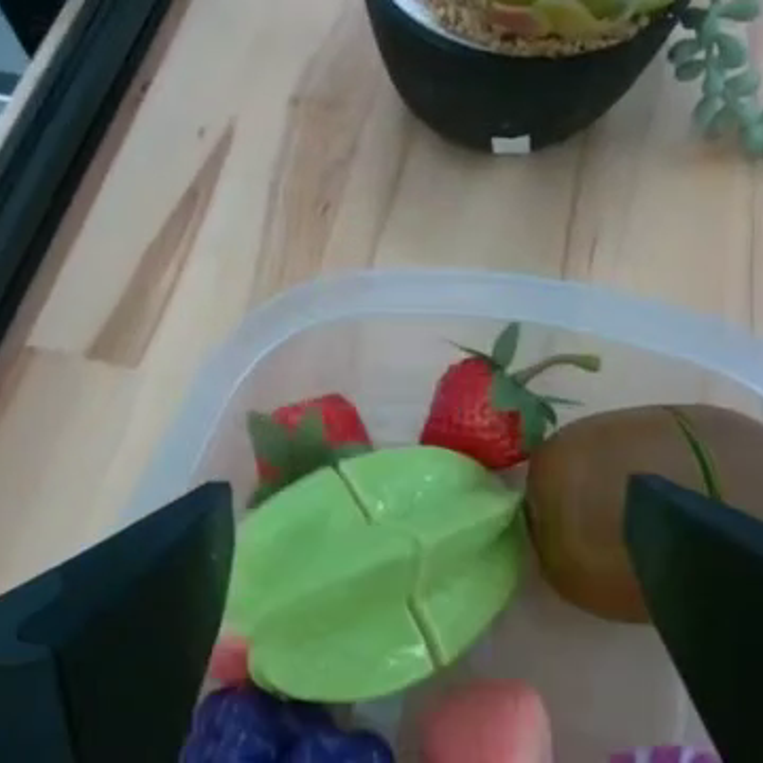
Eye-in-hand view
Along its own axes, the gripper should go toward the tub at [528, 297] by 32 millimeters to the right and 17 millimeters up.
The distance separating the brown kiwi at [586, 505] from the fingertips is 56 millimeters.
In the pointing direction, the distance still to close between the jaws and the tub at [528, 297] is 77 millimeters.
